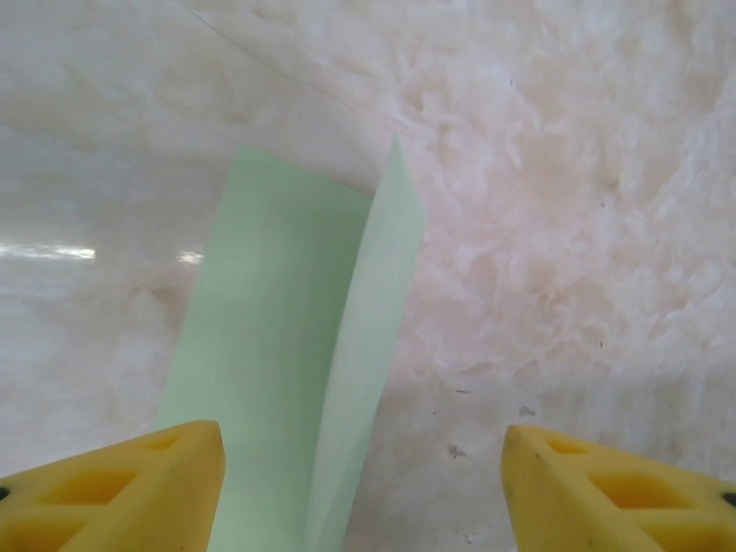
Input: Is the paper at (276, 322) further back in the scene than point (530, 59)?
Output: no
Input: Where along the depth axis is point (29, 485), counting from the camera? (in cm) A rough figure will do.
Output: about 7cm
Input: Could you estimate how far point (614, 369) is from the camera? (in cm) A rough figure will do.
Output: about 30cm
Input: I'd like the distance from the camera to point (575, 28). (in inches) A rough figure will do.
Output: about 10in
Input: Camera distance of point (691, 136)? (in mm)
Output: about 319mm
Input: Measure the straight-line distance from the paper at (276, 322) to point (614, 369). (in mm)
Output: about 236mm
